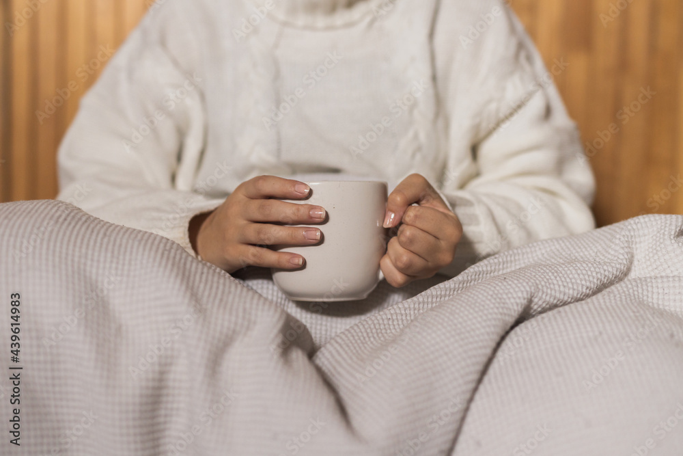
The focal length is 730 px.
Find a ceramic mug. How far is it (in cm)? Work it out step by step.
Position in the image: (341, 243)
Edges: (313, 299), (369, 180)
Apparent size = sqrt((369 - 313)^2 + (299 - 180)^2) = 132 px
Real size: about 10.3 cm
Distance = focal length * real size / apparent size = 730 * 10.3 / 132 = 57.0 cm
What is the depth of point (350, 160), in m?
0.834
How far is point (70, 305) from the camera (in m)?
0.478
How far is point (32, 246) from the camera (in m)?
0.491
